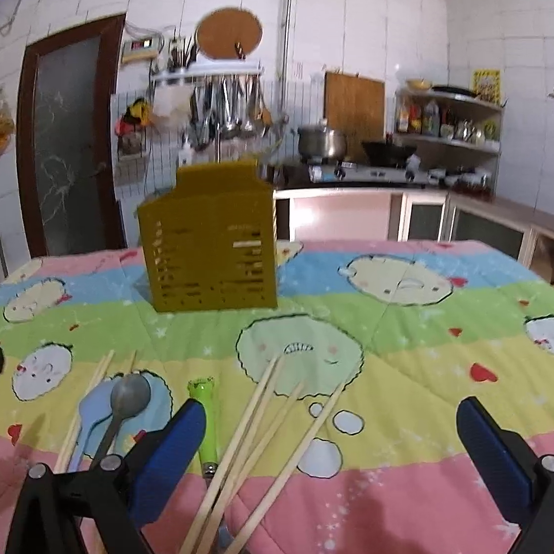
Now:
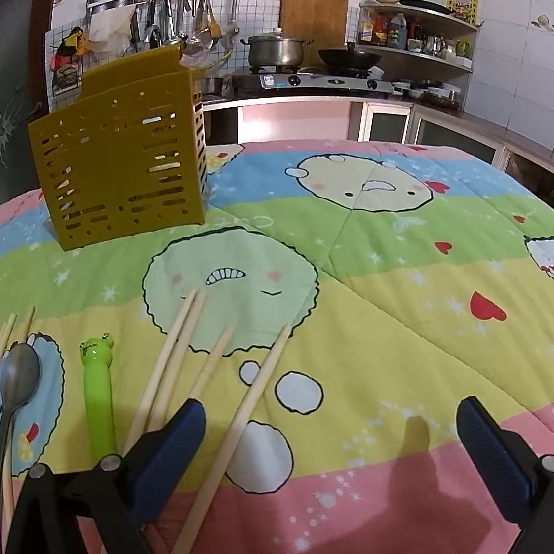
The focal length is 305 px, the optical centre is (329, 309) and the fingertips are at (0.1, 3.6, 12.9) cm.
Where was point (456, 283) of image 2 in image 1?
[462, 357]
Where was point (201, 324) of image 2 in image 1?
[282, 378]
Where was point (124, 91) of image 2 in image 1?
[219, 199]
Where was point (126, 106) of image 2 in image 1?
[220, 211]
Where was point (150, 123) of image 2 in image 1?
[239, 228]
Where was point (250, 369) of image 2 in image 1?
[316, 408]
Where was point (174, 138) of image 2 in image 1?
[257, 242]
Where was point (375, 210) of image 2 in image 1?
[406, 304]
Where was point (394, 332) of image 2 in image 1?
[413, 389]
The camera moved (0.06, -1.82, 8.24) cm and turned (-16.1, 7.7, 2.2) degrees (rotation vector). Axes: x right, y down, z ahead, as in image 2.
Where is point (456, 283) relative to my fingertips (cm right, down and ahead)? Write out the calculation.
In image 1: (462, 357)
Lens distortion: too large to triangulate
Estimated depth ≈ 19.2 cm
Right of the camera ≈ 8.5 cm
Down from the camera ≈ -1.8 cm
From the fingertips = (right, down, depth) - fingertips = (8.5, -1.8, 19.2) - (0.1, 3.6, 12.9) = (8.4, -5.4, 6.3) cm
Between the fingers? no
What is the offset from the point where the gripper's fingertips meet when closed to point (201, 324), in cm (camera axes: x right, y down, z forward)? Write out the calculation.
In image 1: (282, 378)
Lens distortion: too large to triangulate
Estimated depth ≈ 15.8 cm
Right of the camera ≈ -7.1 cm
Down from the camera ≈ 0.8 cm
From the fingertips = (right, down, depth) - fingertips = (-7.1, 0.8, 15.8) - (0.1, 3.6, 12.9) = (-7.2, -2.8, 2.9) cm
Between the fingers? no
